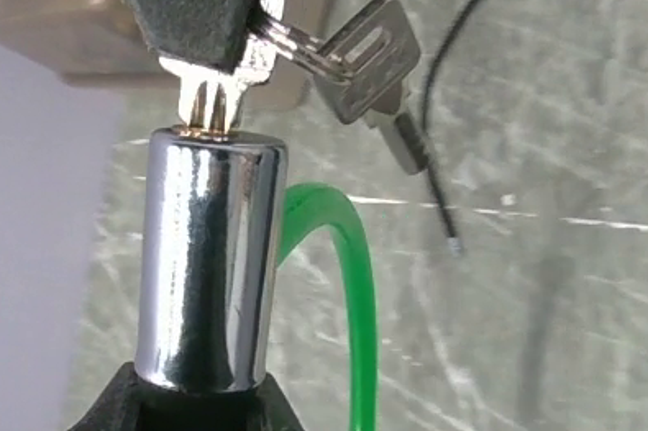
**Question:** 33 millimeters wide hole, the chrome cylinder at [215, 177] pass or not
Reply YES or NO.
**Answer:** YES

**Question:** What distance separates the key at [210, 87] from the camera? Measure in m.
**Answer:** 0.11 meters

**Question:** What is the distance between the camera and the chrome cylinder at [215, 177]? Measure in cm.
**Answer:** 10 centimeters

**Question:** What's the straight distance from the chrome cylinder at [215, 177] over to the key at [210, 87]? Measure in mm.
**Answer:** 15 millimeters

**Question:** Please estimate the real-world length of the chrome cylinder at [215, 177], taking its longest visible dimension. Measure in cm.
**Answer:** 4 centimeters

